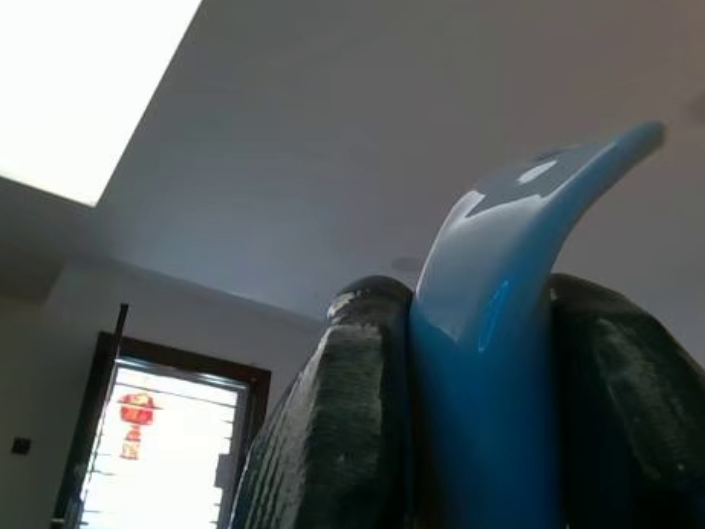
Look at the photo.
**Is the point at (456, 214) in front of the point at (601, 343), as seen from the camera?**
No

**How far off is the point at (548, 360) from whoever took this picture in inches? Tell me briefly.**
That's 2.9 inches.

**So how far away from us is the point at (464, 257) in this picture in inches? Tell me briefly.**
Estimated at 3.1 inches.

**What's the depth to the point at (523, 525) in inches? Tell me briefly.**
2.9 inches or so.

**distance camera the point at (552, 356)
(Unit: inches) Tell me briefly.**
That's 2.9 inches.

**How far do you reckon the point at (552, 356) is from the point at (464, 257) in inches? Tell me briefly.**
roughly 0.6 inches

